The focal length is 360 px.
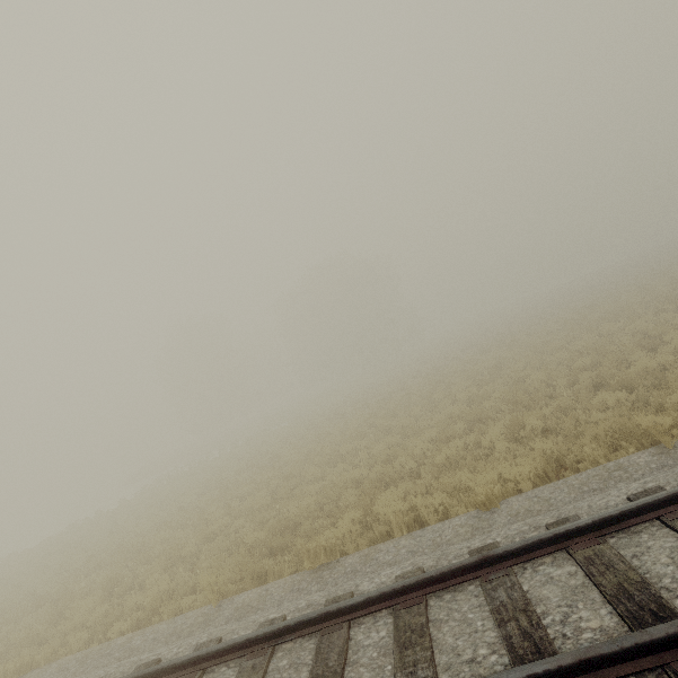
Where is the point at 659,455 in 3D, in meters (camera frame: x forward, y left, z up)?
(5.60, -4.94, -1.80)

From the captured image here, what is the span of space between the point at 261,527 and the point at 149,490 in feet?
69.0

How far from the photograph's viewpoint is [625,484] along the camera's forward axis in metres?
5.27

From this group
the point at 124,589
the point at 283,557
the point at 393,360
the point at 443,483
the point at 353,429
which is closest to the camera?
the point at 443,483

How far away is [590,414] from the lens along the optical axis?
849 centimetres

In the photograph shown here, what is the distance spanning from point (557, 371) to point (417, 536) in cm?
930

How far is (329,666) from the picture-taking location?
13.4ft

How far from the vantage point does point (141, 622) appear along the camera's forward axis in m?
8.30

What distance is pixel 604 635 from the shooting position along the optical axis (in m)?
3.22

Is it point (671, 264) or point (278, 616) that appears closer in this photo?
point (278, 616)

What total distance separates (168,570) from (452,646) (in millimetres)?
9239

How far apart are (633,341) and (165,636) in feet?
50.8

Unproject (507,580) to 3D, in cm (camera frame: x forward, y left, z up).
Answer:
(421, -194, -279)

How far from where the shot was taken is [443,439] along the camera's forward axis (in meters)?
10.6

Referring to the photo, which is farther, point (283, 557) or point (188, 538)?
point (188, 538)

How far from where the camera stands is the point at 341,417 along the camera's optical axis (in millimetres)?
22643

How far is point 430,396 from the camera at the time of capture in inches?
684

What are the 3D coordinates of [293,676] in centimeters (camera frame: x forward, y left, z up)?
(425, 53, -393)

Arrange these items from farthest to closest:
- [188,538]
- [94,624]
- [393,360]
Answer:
[393,360]
[188,538]
[94,624]

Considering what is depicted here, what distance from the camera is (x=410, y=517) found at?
7066mm

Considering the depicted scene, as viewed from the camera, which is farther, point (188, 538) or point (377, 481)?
point (188, 538)

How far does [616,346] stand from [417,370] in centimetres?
1589
